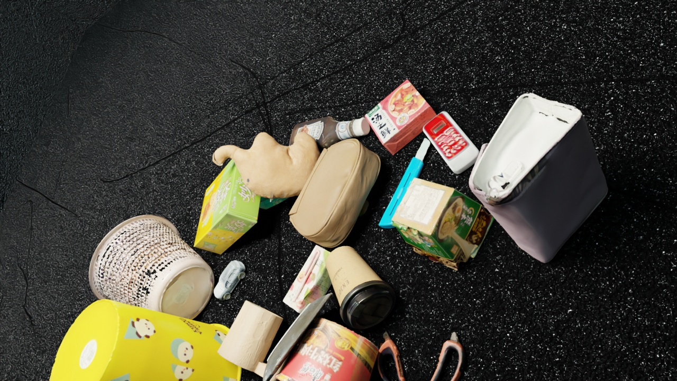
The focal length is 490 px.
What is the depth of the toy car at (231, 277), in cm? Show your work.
Opposite edges: (241, 262), (216, 298)
Actual size across the view ≈ 9.5 cm
Size in the image = √((241 - 216)² + (298 - 262)²) = 44 px
Depth = focal length × actual size / size in the image = 490 × 9.5 / 44 = 105.8 cm
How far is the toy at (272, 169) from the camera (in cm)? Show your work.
Opposite edges: (212, 156), (319, 155)
Actual size across the view ≈ 22.0 cm
Size in the image = √((319 - 212)² + (156 - 155)²) = 107 px
Depth = focal length × actual size / size in the image = 490 × 22.0 / 107 = 100.7 cm
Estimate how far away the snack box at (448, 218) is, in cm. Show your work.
Opposite edges: (401, 201), (481, 245)
Actual size across the view ≈ 14.1 cm
Size in the image = √((481 - 401)² + (245 - 201)²) = 91 px
Depth = focal length × actual size / size in the image = 490 × 14.1 / 91 = 75.9 cm
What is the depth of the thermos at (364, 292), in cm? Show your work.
Opposite edges: (326, 259), (384, 319)
Actual size across the view ≈ 13.7 cm
Size in the image = √((384 - 326)² + (319 - 259)²) = 83 px
Depth = focal length × actual size / size in the image = 490 × 13.7 / 83 = 80.9 cm
